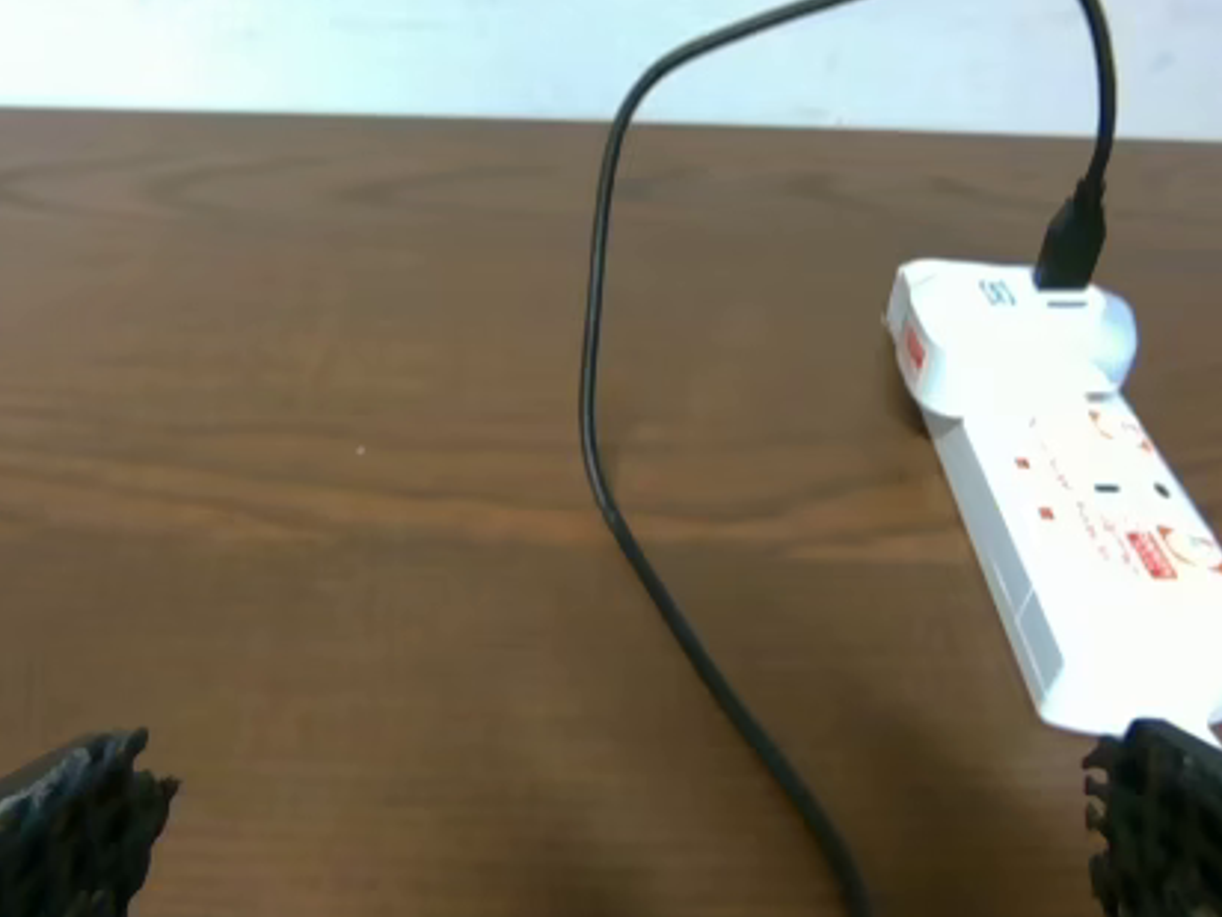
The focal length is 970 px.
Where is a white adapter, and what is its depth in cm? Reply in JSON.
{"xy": [1143, 639], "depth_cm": 23.5}
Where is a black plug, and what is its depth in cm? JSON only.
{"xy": [1078, 227], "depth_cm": 29.9}
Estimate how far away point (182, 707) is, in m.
0.253
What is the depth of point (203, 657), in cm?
26.5
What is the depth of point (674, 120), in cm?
56.7
